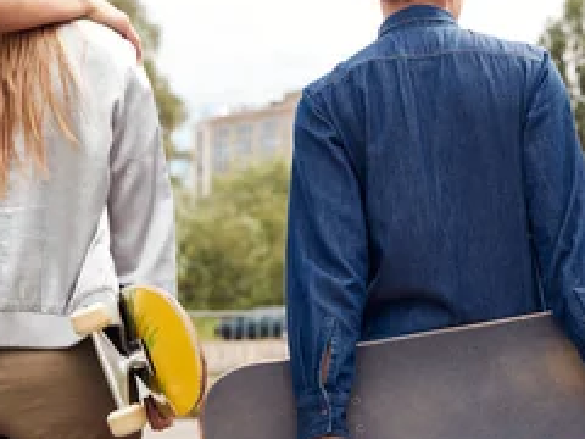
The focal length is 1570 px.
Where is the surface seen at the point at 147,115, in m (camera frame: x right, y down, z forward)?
(-0.29, -0.21, 3.20)

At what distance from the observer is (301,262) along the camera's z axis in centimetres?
284

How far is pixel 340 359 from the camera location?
2.76 meters

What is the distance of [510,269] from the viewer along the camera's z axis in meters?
2.86

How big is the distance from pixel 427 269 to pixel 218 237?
63692 millimetres

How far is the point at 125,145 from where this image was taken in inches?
124

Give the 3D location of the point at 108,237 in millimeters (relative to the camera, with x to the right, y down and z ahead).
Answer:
(-363, 35, 3174)

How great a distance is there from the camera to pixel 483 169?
2848 mm

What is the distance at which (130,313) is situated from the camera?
118 inches

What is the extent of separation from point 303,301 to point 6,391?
60cm

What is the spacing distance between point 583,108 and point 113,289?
30.9 metres

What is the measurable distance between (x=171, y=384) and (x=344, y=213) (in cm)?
45

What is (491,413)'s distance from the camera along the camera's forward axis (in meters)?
2.79

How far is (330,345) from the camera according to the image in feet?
9.07

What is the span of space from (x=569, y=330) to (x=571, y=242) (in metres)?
0.16

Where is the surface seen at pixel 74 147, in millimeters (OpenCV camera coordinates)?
(-418, -139, 3074)

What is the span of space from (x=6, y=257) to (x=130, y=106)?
1.28 ft

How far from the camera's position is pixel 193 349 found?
2925 millimetres
